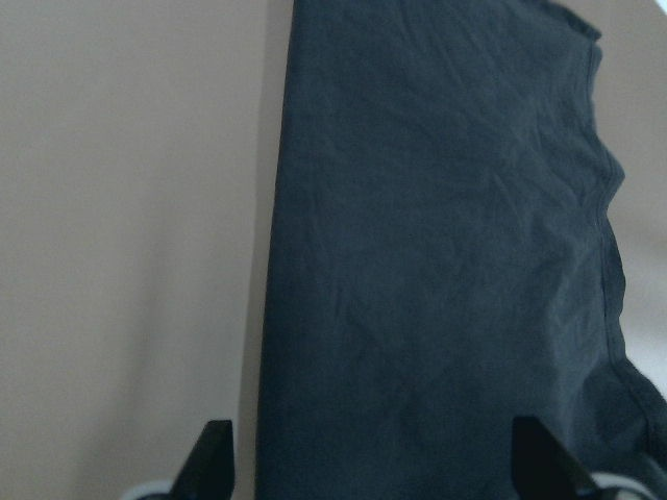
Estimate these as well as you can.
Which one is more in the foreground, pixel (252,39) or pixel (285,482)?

pixel (285,482)

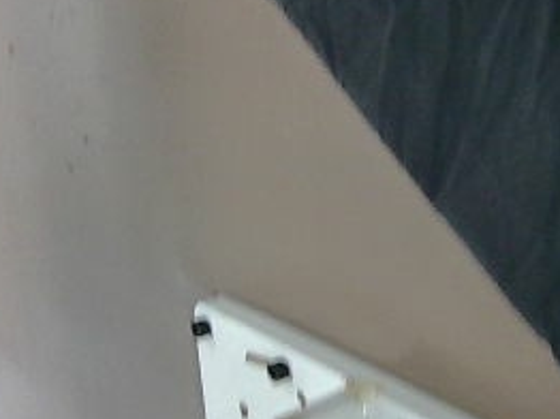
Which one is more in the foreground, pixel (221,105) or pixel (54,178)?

pixel (221,105)

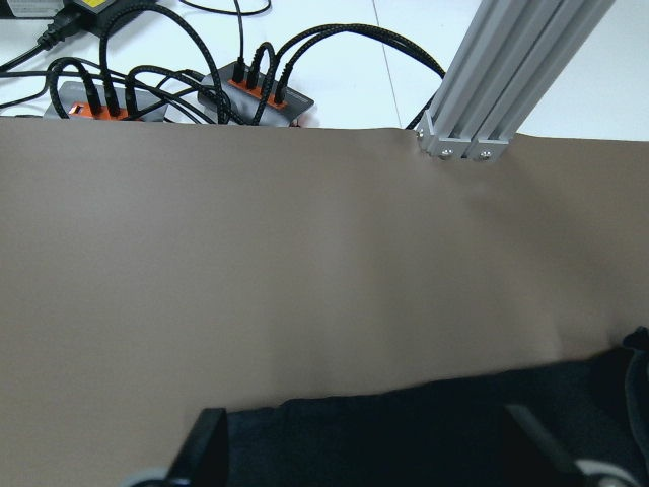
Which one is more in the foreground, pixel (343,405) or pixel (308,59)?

pixel (343,405)

